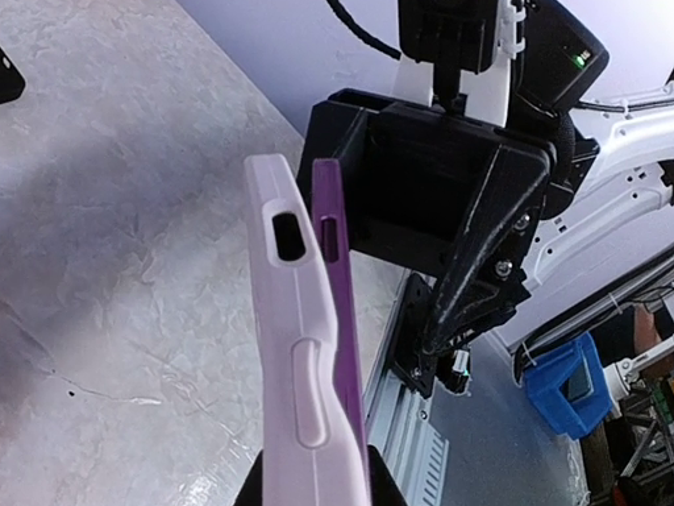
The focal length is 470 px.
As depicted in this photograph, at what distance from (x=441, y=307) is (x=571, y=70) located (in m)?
0.163

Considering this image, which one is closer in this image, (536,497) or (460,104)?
(460,104)

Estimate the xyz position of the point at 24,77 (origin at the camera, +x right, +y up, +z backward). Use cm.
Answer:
(-25.8, 14.4, -30.4)

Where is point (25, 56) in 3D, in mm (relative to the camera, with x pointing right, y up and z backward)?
(-270, 170, -315)

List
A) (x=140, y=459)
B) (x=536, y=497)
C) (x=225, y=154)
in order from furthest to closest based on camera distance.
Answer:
(x=536, y=497) > (x=225, y=154) > (x=140, y=459)

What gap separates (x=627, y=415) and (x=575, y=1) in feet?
13.041

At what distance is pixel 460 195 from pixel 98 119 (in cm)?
32.0

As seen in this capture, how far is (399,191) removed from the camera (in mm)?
186

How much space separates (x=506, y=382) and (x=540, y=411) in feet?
0.382

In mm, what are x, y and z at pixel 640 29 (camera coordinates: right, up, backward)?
(441, 311, -515)

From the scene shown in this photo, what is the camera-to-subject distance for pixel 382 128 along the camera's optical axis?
0.585 ft

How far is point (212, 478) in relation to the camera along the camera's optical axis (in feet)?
0.856

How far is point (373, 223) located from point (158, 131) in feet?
0.977

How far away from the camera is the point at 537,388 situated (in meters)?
0.713

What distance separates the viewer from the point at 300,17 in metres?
0.638

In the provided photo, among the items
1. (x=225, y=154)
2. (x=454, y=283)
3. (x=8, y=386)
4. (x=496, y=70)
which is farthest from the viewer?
(x=225, y=154)

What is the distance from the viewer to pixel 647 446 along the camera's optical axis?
3.002m

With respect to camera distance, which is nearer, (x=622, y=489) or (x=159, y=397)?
(x=159, y=397)

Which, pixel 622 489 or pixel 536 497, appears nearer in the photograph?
pixel 536 497

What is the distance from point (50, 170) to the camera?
0.945 feet

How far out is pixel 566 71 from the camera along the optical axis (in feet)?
0.702

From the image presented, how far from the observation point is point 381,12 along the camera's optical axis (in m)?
0.604

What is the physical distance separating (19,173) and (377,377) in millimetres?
364
